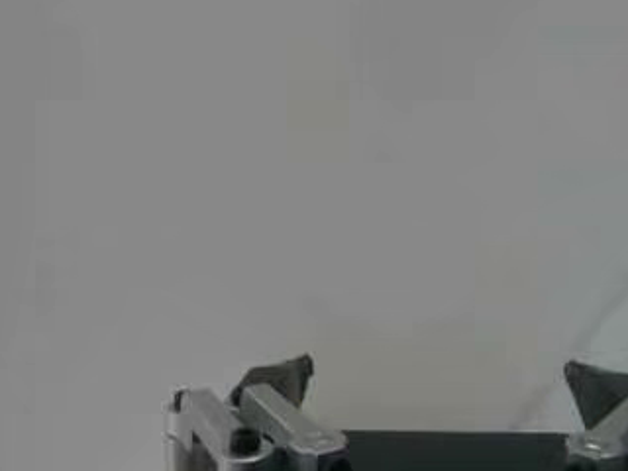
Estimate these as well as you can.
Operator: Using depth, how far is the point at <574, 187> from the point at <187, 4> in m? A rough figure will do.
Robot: 0.47 m
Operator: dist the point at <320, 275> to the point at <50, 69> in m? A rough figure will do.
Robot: 0.37 m
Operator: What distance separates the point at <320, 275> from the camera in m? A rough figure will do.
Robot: 0.74 m
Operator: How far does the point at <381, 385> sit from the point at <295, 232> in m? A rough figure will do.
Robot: 0.20 m
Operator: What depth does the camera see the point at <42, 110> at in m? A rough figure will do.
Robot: 0.76 m
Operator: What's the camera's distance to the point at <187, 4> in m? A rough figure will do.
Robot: 0.73 m
